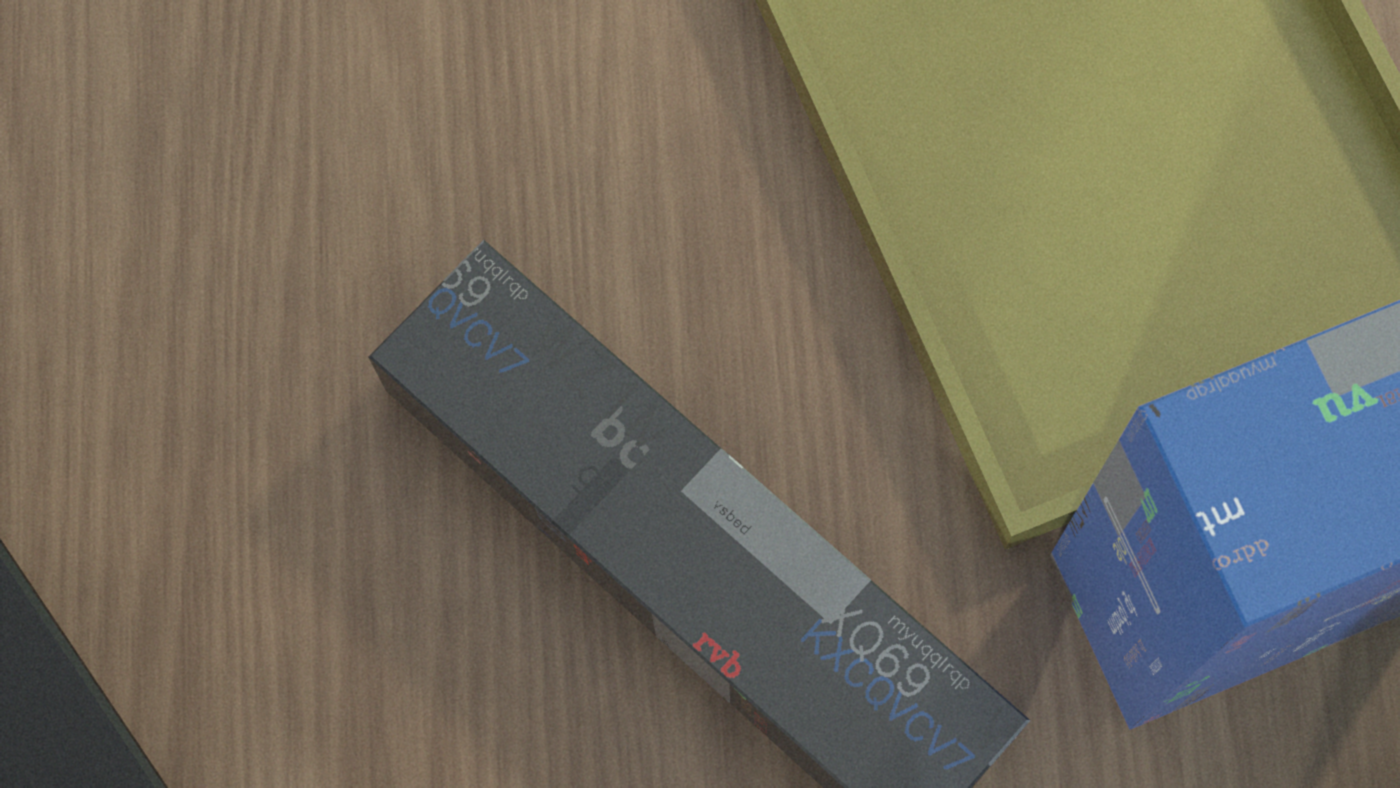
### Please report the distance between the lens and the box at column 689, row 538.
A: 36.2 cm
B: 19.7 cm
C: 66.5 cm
C

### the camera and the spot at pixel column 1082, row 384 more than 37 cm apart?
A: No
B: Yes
B

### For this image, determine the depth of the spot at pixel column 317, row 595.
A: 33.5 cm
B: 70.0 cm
B

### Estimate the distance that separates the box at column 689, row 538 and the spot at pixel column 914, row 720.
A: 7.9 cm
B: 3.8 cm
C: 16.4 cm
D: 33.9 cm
A

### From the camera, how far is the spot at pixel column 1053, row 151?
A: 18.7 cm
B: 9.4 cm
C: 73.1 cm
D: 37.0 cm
C

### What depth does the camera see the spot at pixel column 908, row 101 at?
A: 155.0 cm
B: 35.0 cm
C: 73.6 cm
C

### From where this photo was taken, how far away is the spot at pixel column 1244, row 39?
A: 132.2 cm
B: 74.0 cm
B

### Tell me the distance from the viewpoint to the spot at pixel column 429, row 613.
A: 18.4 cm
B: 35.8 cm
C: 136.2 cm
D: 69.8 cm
D

